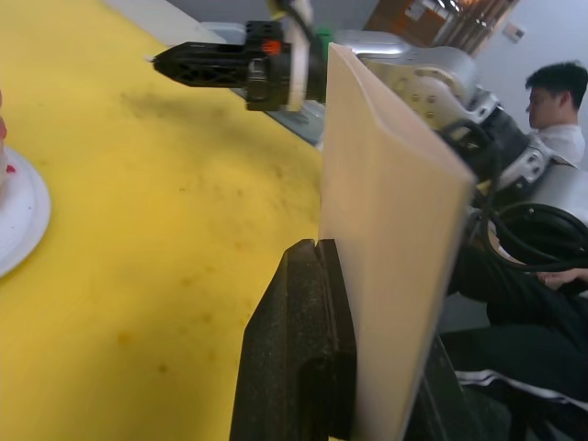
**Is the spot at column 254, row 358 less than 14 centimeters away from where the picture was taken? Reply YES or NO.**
YES

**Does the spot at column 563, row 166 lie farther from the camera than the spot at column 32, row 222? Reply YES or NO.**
YES

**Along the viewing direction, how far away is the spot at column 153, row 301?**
18.4 centimeters

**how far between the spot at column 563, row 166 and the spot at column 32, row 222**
35.3 centimeters

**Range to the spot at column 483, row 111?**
25.6 centimeters

